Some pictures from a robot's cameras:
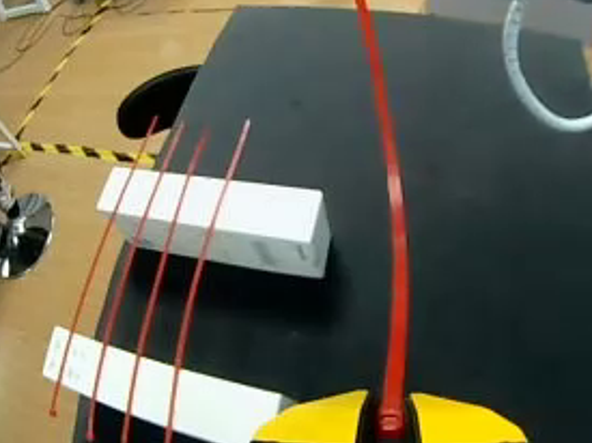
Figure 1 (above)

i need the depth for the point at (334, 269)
22.4 inches or so.

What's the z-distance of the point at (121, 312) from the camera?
That's 23.0 inches.

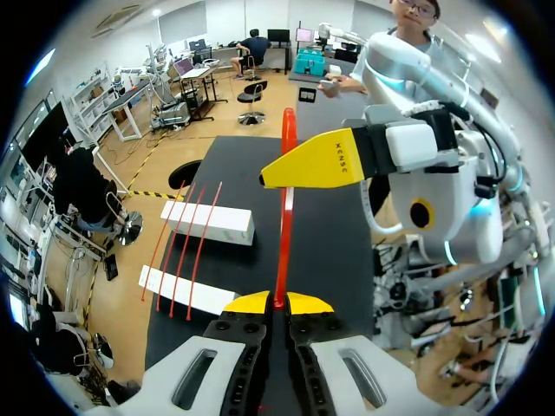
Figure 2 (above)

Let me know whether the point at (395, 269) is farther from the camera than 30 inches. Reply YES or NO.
YES.

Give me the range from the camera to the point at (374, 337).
Somewhere near 35.9 inches.

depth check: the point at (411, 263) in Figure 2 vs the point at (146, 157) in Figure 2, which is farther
That would be the point at (146, 157) in Figure 2.

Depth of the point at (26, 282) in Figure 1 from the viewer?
Around 61.9 inches.

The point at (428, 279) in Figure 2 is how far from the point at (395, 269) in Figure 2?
My estimate is 10.8 inches.

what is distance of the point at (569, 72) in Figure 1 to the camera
About 26.1 inches.

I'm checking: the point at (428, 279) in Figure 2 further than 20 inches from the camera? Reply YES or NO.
YES.

